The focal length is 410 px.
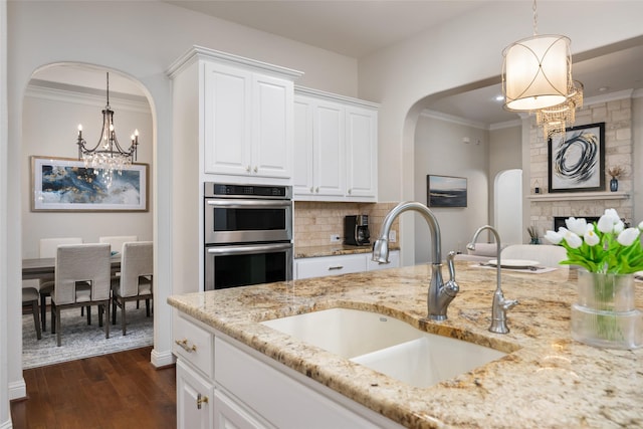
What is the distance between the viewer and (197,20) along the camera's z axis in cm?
350

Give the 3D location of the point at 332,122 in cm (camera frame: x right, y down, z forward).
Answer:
(10, -91, 400)

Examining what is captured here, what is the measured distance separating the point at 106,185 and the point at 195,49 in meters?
3.69

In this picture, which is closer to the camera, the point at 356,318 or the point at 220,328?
the point at 220,328

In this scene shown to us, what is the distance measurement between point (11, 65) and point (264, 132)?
172 cm

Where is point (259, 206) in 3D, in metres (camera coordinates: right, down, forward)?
(-0.48, -0.06, 3.17)

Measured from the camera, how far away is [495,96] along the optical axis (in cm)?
630

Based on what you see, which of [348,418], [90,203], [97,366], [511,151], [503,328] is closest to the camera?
[348,418]

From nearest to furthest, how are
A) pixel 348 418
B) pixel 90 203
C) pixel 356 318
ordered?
1. pixel 348 418
2. pixel 356 318
3. pixel 90 203

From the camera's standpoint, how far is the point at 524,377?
2.61 ft

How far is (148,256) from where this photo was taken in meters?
4.28

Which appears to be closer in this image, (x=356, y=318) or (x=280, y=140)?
(x=356, y=318)

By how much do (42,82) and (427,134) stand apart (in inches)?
225

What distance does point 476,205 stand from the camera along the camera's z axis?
8.13 metres

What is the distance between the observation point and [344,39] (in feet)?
13.3

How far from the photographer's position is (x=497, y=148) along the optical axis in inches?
327

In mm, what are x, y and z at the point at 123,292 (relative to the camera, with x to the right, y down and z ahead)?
(-2042, 806, 4188)

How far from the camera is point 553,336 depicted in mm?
1065

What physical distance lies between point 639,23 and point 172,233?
3552 millimetres

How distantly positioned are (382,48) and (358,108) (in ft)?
2.33

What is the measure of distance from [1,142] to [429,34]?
11.3ft

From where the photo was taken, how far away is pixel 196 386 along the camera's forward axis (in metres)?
1.36

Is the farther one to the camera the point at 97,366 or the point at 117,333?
the point at 117,333
